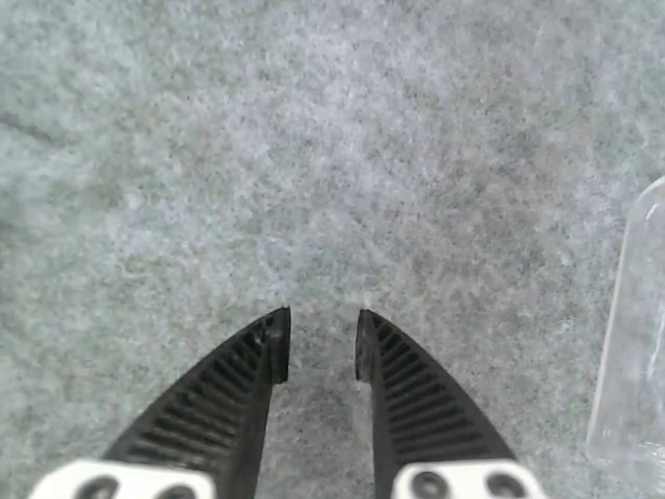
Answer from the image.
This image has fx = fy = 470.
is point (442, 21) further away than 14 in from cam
no

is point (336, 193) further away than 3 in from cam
yes

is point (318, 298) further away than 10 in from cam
no

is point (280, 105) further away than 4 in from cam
yes

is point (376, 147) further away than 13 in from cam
no

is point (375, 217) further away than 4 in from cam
yes

